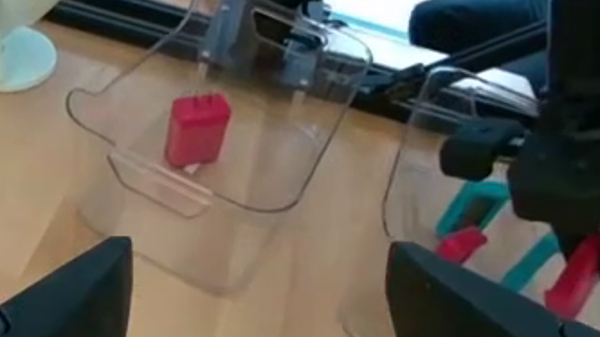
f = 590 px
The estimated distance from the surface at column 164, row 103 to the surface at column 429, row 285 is 50.1 cm.
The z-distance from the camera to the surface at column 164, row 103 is 56.3 cm.
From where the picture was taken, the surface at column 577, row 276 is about 43.5 cm away.
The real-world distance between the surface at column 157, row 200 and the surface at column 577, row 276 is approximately 31.0 cm.
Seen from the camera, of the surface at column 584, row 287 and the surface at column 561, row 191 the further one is the surface at column 584, row 287.
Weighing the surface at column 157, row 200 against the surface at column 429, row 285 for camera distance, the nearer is the surface at column 429, row 285.
